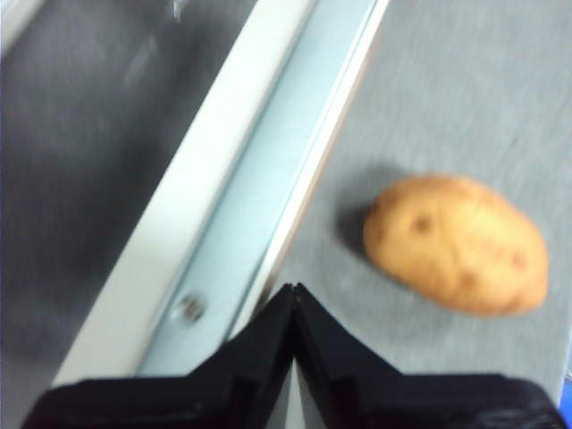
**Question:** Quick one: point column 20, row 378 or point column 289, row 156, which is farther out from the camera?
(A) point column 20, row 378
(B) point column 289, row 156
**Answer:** A

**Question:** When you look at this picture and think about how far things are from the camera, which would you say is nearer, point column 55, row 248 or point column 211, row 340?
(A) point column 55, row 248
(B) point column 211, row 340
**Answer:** B

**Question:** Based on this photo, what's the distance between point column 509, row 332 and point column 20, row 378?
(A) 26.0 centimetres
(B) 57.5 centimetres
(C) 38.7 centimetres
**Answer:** A

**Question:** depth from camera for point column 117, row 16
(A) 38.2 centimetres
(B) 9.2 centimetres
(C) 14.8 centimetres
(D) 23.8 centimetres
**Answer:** D

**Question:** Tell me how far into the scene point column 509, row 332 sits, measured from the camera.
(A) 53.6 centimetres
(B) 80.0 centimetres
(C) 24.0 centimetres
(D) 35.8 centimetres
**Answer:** C

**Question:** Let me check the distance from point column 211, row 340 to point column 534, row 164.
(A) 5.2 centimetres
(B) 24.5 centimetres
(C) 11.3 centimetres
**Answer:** B

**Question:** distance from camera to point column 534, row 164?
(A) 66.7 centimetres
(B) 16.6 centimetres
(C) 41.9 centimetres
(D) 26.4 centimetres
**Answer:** D

